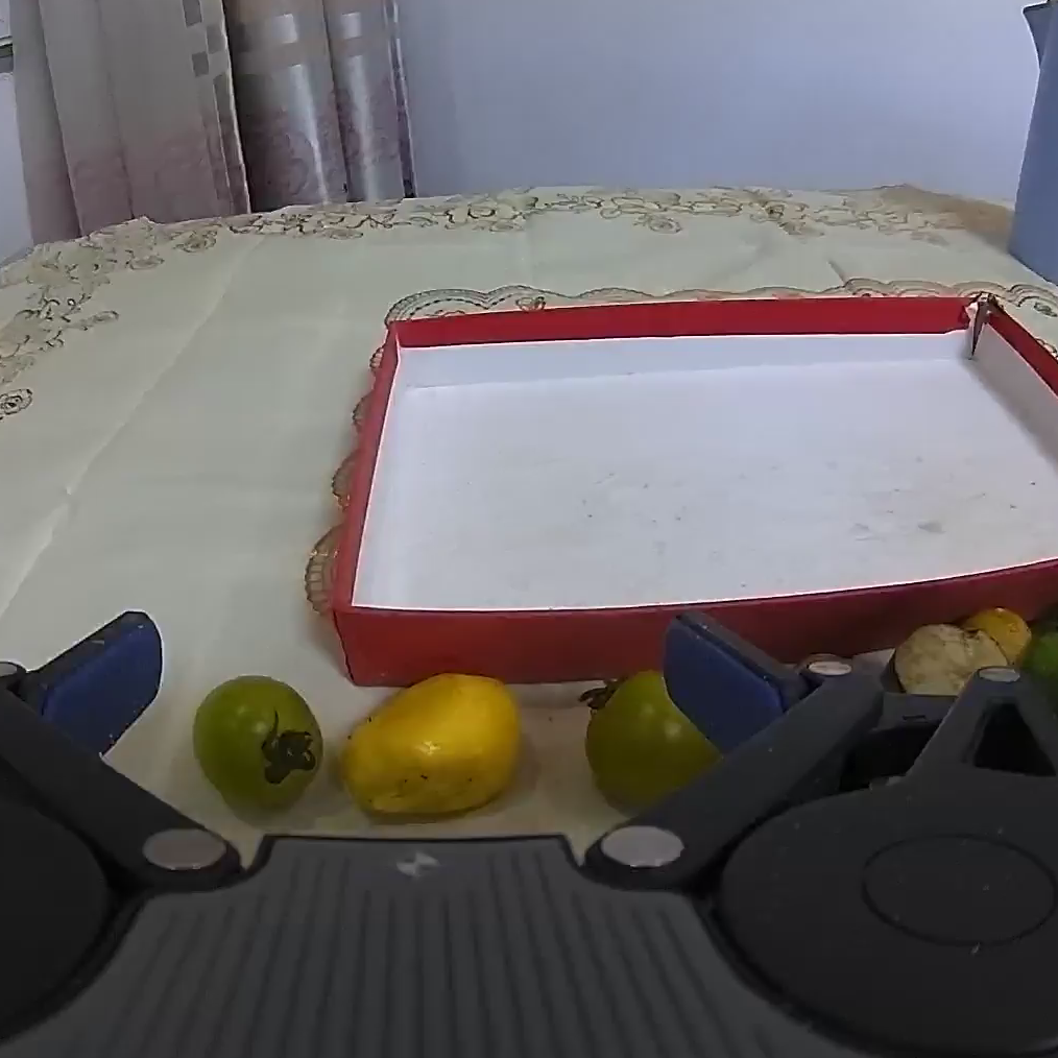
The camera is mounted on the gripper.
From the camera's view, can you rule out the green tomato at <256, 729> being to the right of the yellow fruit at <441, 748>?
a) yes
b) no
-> a) yes
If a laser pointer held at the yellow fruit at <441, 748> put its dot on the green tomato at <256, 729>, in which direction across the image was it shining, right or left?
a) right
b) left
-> b) left
